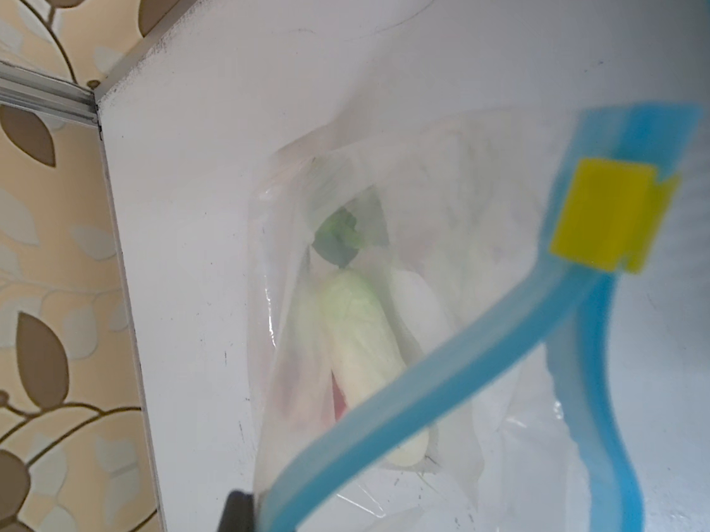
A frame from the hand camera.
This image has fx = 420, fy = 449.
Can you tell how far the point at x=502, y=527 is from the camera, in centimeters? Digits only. 29.5
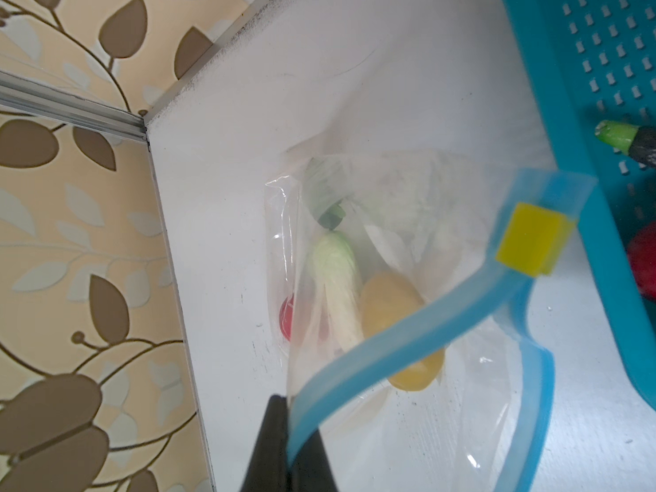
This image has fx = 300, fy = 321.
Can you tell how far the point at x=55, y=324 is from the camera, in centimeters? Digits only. 36.1
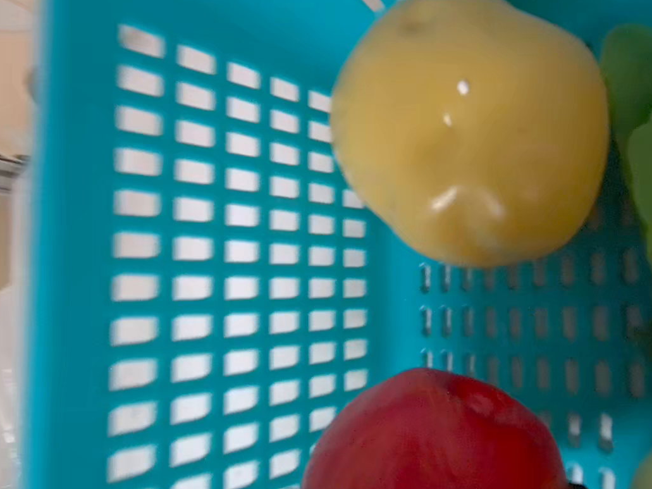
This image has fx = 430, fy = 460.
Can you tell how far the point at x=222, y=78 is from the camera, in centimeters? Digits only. 14.7
